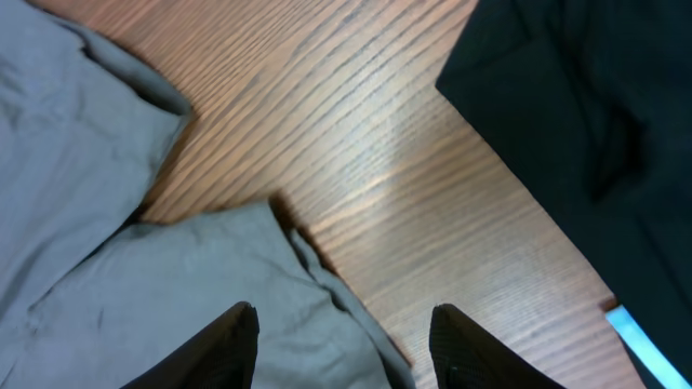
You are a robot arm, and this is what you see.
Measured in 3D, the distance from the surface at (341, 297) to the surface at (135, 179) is 8.3 inches.
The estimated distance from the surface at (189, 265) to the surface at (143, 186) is 3.3 inches.
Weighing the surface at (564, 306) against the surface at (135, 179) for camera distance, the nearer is the surface at (564, 306).
